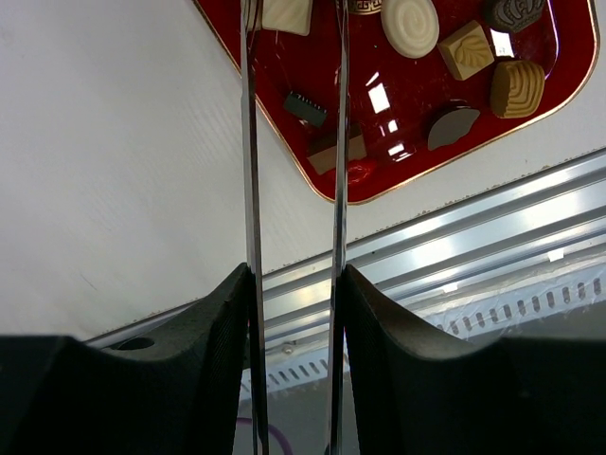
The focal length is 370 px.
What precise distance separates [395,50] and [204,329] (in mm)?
189

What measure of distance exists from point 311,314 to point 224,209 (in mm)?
118

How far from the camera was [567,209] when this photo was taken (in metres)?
0.255

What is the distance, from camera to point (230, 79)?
223 mm

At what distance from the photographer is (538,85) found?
189mm

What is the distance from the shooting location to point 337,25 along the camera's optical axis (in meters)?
0.202

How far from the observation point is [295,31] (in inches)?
7.66

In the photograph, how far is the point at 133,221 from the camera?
0.279m

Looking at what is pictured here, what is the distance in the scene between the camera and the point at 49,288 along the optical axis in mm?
320

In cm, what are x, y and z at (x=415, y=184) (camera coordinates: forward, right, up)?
(25.1, 7.5, 3.1)

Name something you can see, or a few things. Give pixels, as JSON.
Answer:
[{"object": "white chocolate", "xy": [284, 11]}]

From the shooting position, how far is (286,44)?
0.684ft

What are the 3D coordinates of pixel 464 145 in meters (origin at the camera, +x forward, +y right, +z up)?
(0.217, 0.094, 0.049)

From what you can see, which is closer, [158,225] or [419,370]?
[419,370]

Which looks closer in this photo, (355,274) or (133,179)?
(355,274)

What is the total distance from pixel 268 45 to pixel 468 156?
0.465 ft

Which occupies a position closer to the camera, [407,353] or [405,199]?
[407,353]

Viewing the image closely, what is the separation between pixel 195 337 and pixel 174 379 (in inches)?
1.02
